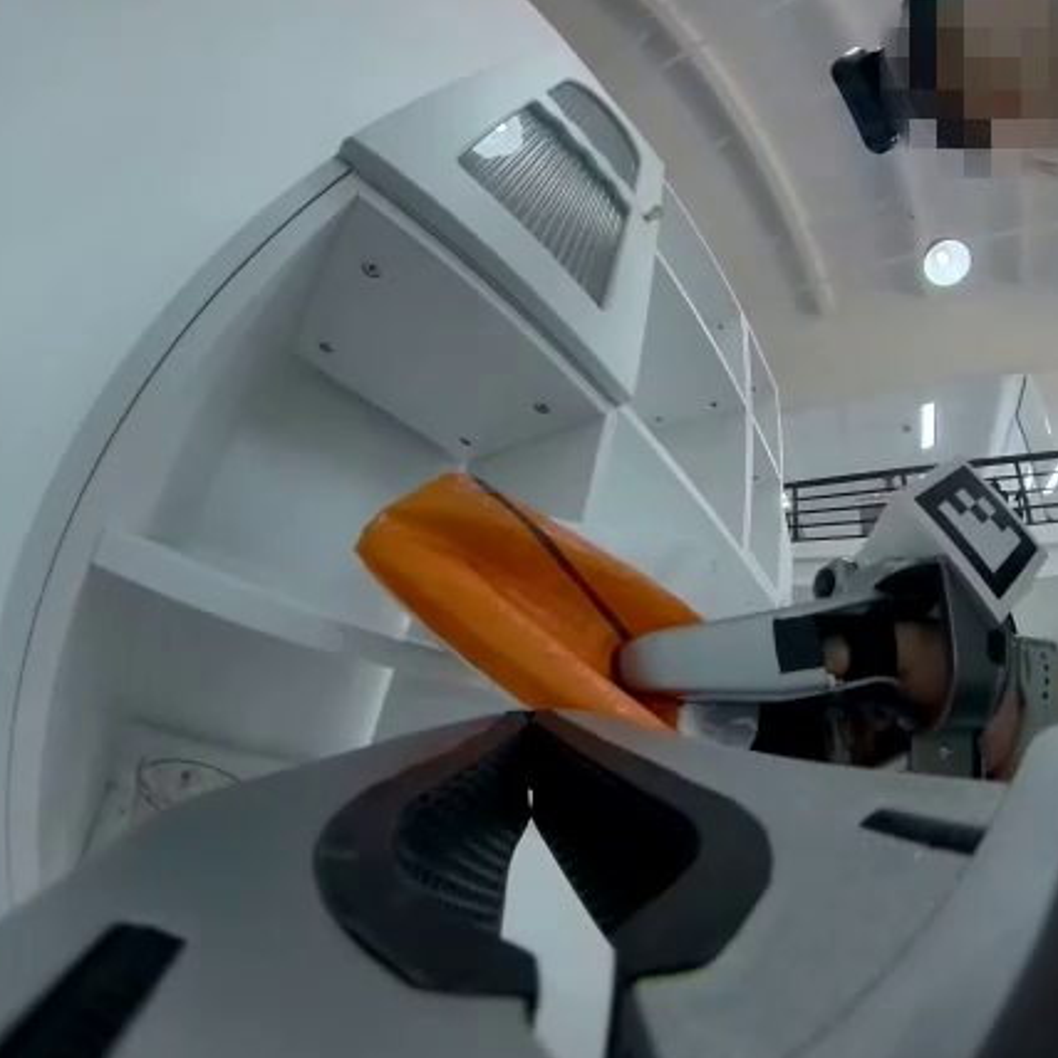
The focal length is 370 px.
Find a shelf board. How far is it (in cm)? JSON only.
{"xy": [221, 593], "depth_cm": 13.2}
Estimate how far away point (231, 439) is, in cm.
31.0
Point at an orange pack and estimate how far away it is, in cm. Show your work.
Position in the image: (514, 598)
Endpoints: (489, 680), (575, 533)
Apparent size = sqrt((575 - 489)^2 + (680 - 533)^2) = 170 px
Real size ≈ 7.0 cm
Depth = focal length * real size / apparent size = 370 * 7.0 / 170 = 15.2 cm
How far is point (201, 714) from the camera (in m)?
0.281
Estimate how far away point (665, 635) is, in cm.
13.4
